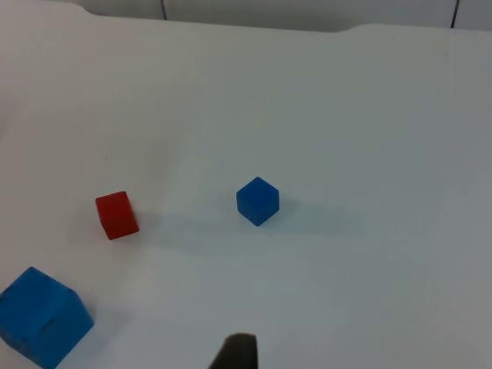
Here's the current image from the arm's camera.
If the arm is centered on the small blue block seen at x=257, y=200 and needs to be centered on the small red block seen at x=117, y=215, does it move left or right in the camera view? left
As a shutter curtain closes across the frame starting from the right, which is hidden last, the small red block seen at x=117, y=215 or the small blue block seen at x=257, y=200? the small red block
